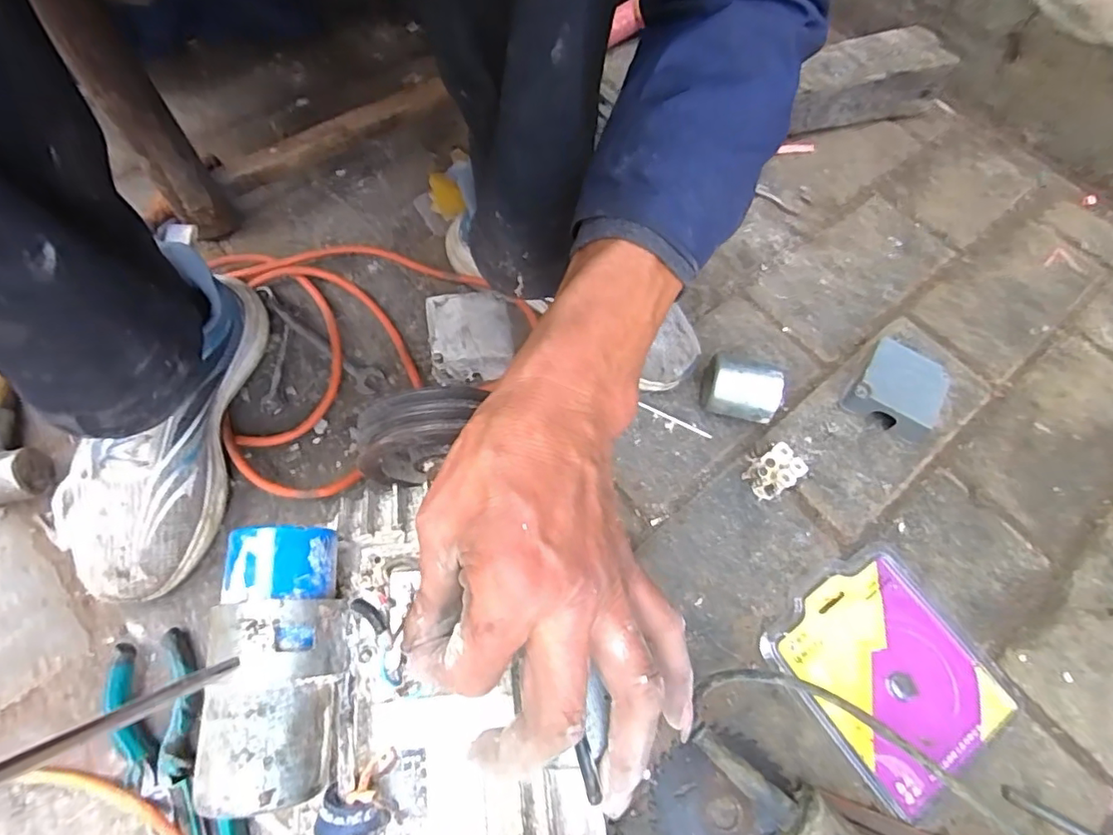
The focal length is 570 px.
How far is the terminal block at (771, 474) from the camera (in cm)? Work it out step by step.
Edge pixels: (751, 491), (802, 458)
Real span across the line of sight ≈ 5.3 cm
Span in the image = √((802 − 751)² + (491 − 458)²) = 61 px
Depth = focal length × real span ÷ span in the image = 570 × 5.3 ÷ 61 = 49.5 cm
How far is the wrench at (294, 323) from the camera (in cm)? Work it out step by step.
Edge pixels: (260, 287), (381, 391)
Real span across the line of sight ≈ 14.8 cm
Span in the image = √((381 − 260)² + (391 − 287)²) = 160 px
Depth = focal length × real span ÷ span in the image = 570 × 14.8 ÷ 160 = 52.7 cm
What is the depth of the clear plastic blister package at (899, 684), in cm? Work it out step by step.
Edge pixels: (812, 584), (963, 766)
Real span across the line of sight ≈ 18.2 cm
Span in the image = √((963 − 812)² + (766 − 584)²) = 236 px
Depth = focal length × real span ÷ span in the image = 570 × 18.2 ÷ 236 = 44.0 cm
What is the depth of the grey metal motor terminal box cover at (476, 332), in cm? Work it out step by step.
Edge pixels: (470, 292), (470, 382)
Real span across the line of sight ≈ 8.3 cm
Span in the image = 382 − 292 = 90 px
Depth = focal length × real span ÷ span in the image = 570 × 8.3 ÷ 90 = 52.6 cm
